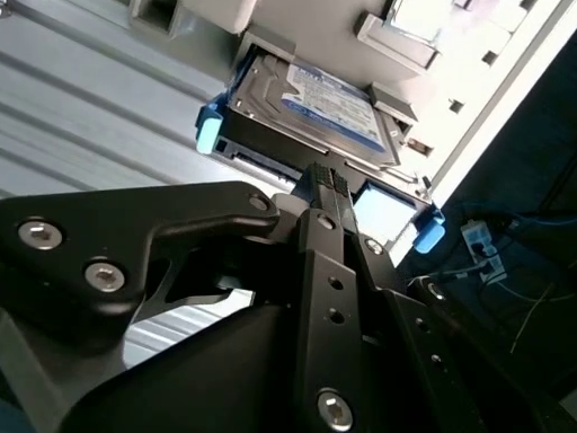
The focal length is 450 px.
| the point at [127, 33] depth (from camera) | 32.0 cm. |
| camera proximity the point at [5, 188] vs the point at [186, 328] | The point at [5, 188]. |
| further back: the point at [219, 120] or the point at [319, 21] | The point at [319, 21]. |
